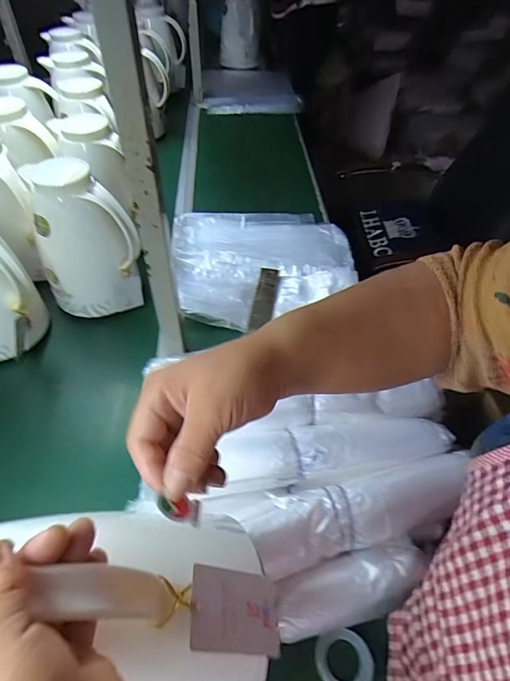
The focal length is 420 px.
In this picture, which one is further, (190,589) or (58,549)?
(190,589)

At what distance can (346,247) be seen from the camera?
37.33 inches

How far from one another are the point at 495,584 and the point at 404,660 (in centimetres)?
13.6

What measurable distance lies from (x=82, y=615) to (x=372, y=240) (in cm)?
130.5

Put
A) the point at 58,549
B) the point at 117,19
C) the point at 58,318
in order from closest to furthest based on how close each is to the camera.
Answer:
the point at 58,549 → the point at 117,19 → the point at 58,318

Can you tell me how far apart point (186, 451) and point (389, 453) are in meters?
0.365

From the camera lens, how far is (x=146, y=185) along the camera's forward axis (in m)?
0.461

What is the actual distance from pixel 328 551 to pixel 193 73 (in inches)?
64.09

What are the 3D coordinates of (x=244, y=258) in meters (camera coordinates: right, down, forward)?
(-0.023, -0.179, 0.908)

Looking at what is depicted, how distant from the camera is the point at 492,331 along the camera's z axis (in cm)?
29.7

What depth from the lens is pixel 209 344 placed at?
753 mm

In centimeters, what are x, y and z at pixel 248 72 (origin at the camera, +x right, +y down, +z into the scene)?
(-2.8, -121.6, 188.3)

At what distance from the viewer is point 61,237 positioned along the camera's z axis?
677 mm

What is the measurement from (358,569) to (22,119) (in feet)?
3.200

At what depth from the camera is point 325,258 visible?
0.943 meters

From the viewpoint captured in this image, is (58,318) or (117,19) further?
(58,318)

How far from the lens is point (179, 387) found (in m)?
0.251

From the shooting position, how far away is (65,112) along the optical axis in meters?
0.947

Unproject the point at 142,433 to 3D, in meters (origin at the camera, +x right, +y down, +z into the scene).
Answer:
(-0.066, 0.055, 0.245)

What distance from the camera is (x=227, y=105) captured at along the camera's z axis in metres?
1.507

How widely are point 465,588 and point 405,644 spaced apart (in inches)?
3.96

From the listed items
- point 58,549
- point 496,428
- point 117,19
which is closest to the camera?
point 58,549
